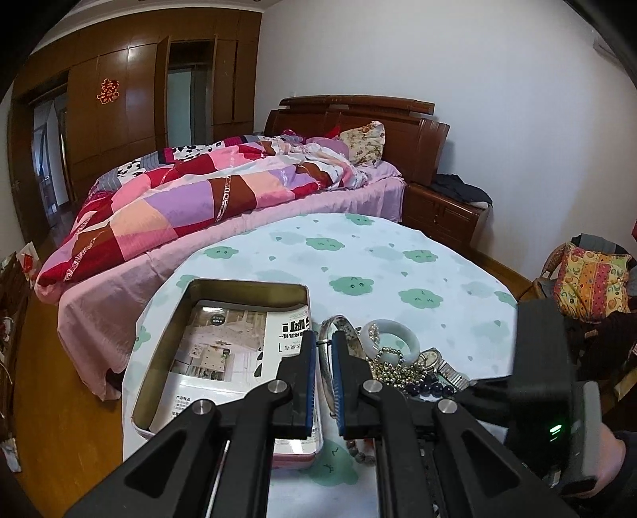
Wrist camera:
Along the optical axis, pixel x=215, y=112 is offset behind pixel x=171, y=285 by 2.121 m.
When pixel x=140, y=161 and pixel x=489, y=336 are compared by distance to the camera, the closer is pixel x=489, y=336.
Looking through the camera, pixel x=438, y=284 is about 0.375 m away.
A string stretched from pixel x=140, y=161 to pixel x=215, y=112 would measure 1.629 m.
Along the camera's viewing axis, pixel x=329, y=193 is 1.180 m out.
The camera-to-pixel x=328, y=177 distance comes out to 1.205 m.
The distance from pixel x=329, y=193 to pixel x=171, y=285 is 0.993 m.
